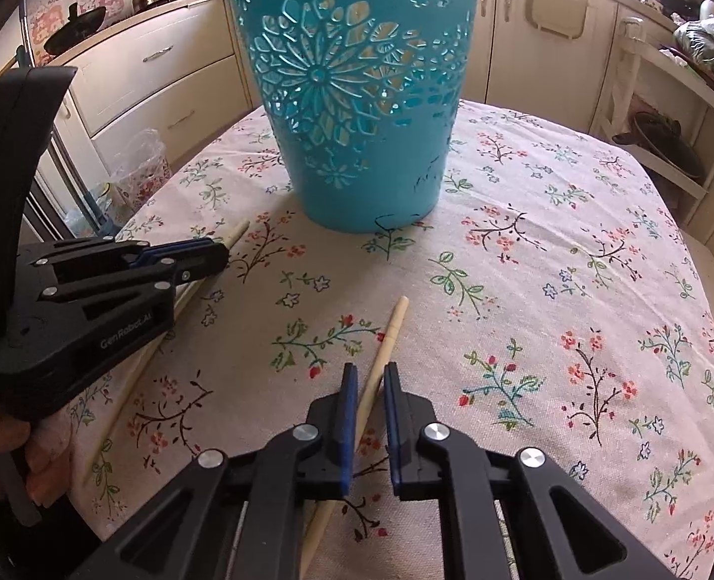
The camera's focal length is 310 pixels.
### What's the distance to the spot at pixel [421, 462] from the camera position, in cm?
Its depth is about 7 cm.

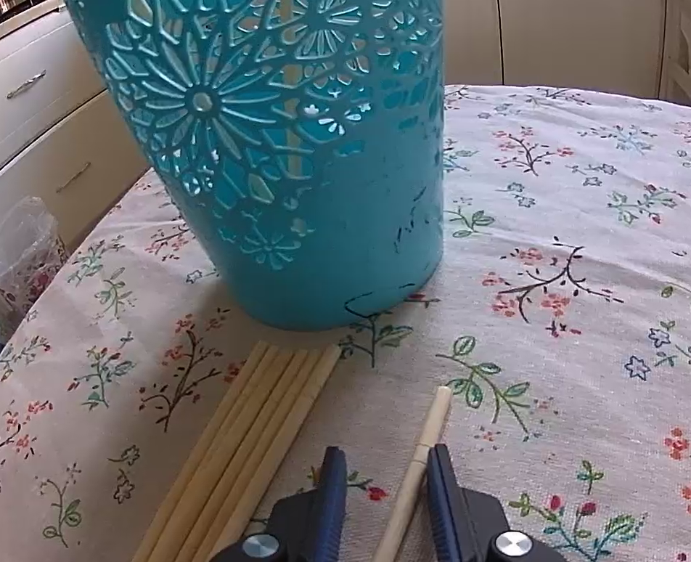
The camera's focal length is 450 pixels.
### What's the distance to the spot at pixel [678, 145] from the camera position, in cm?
Its depth is about 23 cm.

